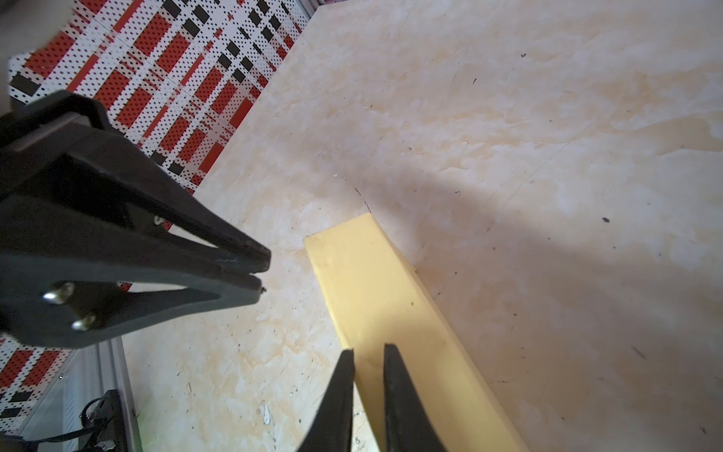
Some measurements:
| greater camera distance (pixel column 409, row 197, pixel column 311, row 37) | pixel column 311, row 37 |
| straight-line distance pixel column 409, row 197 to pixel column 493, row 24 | 0.217 metres |
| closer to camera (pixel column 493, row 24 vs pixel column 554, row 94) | pixel column 554, row 94 |
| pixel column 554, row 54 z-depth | 0.240 metres |
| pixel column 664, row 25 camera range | 0.203 metres |
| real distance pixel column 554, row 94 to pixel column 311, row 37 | 0.473 metres |
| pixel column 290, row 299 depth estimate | 0.283 metres |
